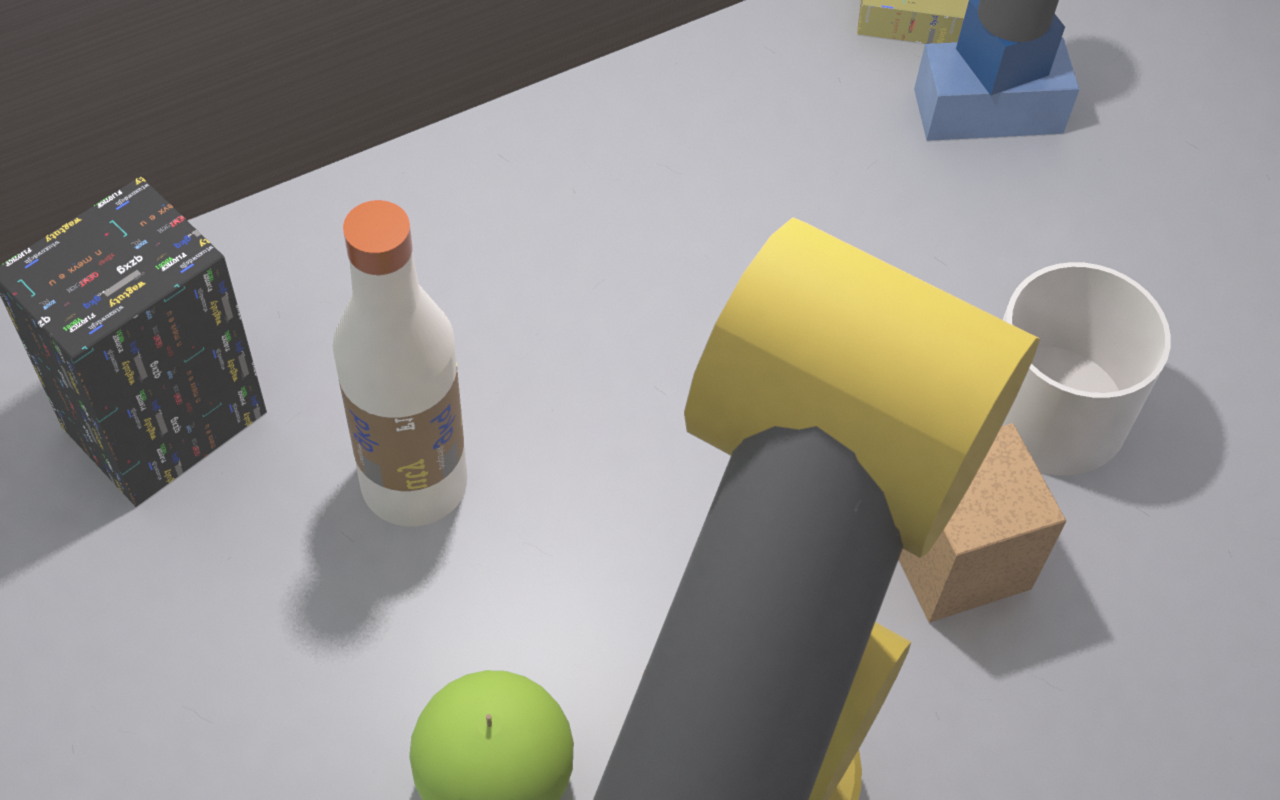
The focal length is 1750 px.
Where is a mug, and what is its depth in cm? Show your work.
Pixel: (1088, 354)
Opposite edges: (1085, 472), (1087, 263)
Apparent size = √((1087 − 1085)² + (472 − 263)²) = 209 px
Physical size ≈ 11.8 cm
Distance from the camera = focal length × physical size / apparent size = 1750 × 11.8 / 209 = 98.8 cm
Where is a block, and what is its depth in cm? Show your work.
Pixel: (1006, 56)
Opposite edges: (957, 42), (1053, 60)
Apparent size = √((1053 − 957)² + (60 − 42)²) = 98 px
Physical size ≈ 6.1 cm
Distance from the camera = focal length × physical size / apparent size = 1750 × 6.1 / 98 = 108.9 cm
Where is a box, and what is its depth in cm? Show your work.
Pixel: (989, 535)
Opposite edges: (927, 619), (1041, 476)
Apparent size = √((1041 − 927)² + (619 − 476)²) = 183 px
Physical size ≈ 10.1 cm
Distance from the camera = focal length × physical size / apparent size = 1750 × 10.1 / 183 = 96.6 cm
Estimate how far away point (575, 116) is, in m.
1.13
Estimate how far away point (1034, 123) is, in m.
1.12
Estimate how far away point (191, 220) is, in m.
1.07
